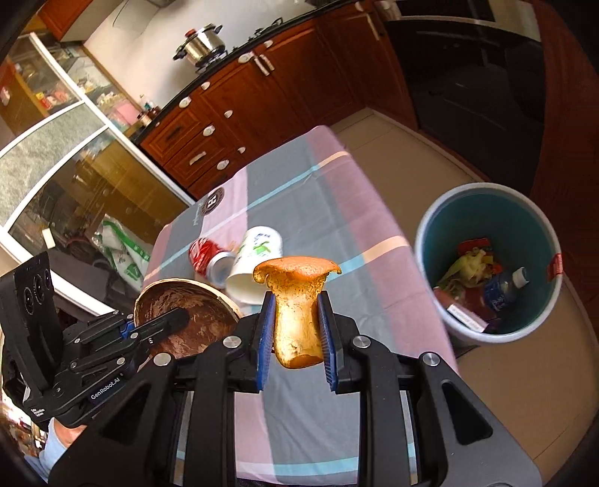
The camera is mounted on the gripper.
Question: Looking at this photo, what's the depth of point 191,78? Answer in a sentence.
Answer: In this image, the depth of point 191,78 is roughly 122 cm.

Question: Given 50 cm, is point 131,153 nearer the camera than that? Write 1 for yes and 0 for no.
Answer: 0

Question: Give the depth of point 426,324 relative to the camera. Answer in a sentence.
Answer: The camera sees point 426,324 at a depth of 18 cm.

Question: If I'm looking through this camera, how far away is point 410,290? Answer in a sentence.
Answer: Point 410,290 sits 20 cm from the camera.

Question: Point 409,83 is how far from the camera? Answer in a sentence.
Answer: From where the picture was taken, point 409,83 is about 67 cm away.

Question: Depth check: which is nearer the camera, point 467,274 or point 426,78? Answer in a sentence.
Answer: Of point 467,274 and point 426,78, nearest the camera position is point 467,274.

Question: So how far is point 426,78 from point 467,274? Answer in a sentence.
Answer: A straight line from point 426,78 to point 467,274 would be 67 cm long.

